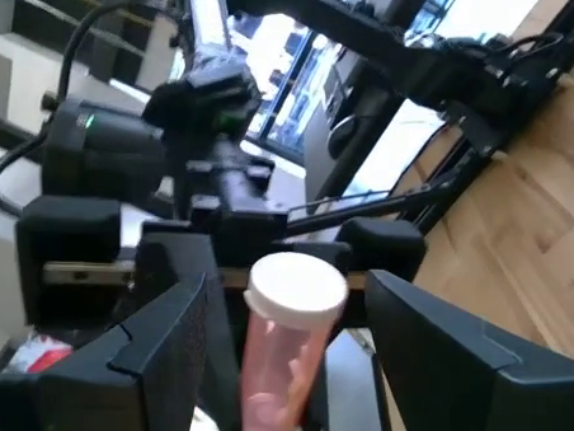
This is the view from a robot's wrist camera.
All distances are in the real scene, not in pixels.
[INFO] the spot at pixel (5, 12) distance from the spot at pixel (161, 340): 151.2 inches
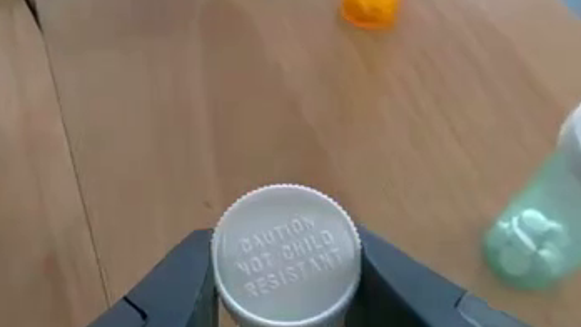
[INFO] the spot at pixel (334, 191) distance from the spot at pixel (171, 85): 2.8 inches
